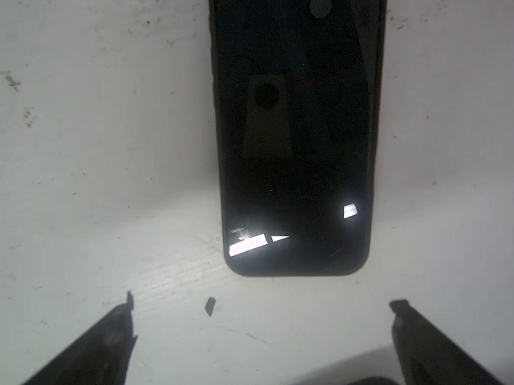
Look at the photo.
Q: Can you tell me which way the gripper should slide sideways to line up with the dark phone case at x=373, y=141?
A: Right.
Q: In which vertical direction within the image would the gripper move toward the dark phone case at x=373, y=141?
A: Up.
